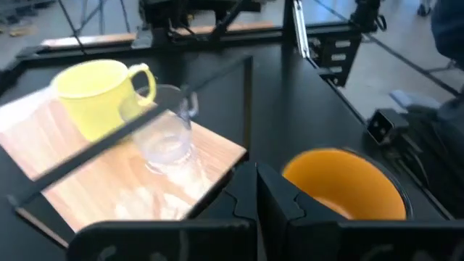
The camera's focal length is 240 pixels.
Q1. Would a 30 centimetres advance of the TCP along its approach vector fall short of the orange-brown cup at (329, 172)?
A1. No

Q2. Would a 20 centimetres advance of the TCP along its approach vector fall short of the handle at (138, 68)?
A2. Yes

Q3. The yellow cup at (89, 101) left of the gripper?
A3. Yes

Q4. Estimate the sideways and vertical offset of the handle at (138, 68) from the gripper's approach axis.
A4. Left by 14.7 centimetres, up by 2.8 centimetres

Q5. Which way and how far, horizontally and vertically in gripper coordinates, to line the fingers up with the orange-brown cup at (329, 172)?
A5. Right by 9.5 centimetres, down by 7.4 centimetres

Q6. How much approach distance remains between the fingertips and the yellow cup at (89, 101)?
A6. About 16.9 centimetres

